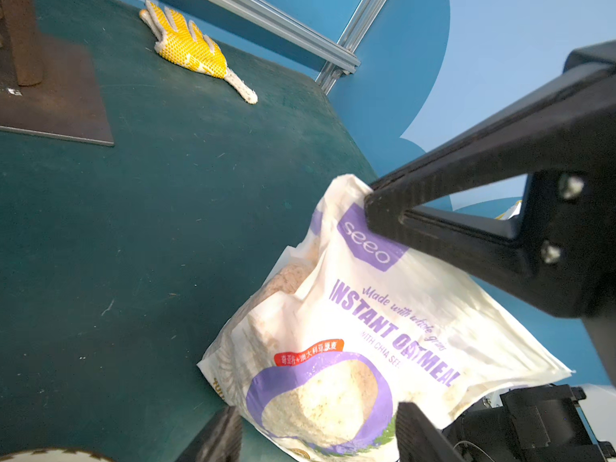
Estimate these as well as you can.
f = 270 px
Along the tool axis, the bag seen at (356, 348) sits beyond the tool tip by 3.4 centimeters.
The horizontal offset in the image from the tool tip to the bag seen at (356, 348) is 1.8 centimeters to the right.
